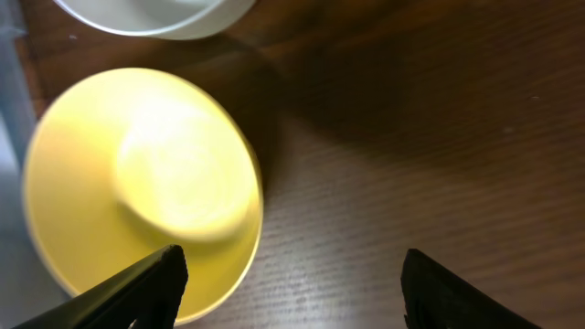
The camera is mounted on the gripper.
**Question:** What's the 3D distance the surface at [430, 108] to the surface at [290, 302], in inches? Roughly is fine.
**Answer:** Looks like 5 inches.

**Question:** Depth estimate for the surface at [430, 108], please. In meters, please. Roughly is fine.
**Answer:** The depth is 0.15 meters.

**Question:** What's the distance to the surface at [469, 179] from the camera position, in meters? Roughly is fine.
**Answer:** That's 0.15 meters.

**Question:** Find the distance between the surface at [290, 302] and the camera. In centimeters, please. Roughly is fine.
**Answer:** It's roughly 18 centimeters from the lens.

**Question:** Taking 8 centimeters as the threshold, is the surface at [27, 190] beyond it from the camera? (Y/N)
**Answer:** Y

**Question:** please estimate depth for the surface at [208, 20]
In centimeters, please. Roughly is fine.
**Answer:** It's roughly 14 centimeters from the lens.

